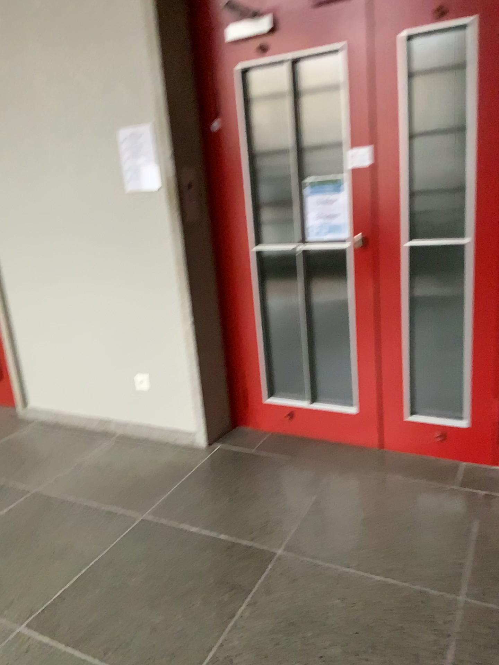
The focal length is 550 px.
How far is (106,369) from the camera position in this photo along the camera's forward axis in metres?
3.29

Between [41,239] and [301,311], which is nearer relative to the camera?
[301,311]

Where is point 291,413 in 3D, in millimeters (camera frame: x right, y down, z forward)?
(238, 489, 3068)

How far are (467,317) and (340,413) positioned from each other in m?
0.84

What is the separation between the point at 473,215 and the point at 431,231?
2.46 m

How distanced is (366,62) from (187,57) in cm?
90

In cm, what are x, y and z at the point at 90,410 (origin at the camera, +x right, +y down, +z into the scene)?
(-98, 53, 344)

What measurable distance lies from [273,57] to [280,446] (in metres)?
1.98

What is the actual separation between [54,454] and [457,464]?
2.17 meters

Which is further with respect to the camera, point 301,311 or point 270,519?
point 301,311

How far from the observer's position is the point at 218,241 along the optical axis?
2.99 m

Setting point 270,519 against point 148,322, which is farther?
point 148,322

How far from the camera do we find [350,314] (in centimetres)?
273

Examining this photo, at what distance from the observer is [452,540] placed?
2.13 meters

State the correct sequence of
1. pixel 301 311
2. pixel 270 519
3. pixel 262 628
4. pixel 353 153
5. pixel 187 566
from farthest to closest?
1. pixel 301 311
2. pixel 353 153
3. pixel 270 519
4. pixel 187 566
5. pixel 262 628

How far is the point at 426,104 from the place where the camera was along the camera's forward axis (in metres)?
4.60

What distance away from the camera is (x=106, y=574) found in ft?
6.96

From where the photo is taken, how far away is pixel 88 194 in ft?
9.85

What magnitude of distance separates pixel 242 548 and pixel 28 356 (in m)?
2.09

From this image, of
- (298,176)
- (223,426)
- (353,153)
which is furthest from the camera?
(223,426)

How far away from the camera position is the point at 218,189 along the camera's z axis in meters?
2.88

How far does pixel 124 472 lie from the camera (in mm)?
2883

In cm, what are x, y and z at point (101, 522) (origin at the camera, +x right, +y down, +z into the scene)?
(-66, 88, 246)
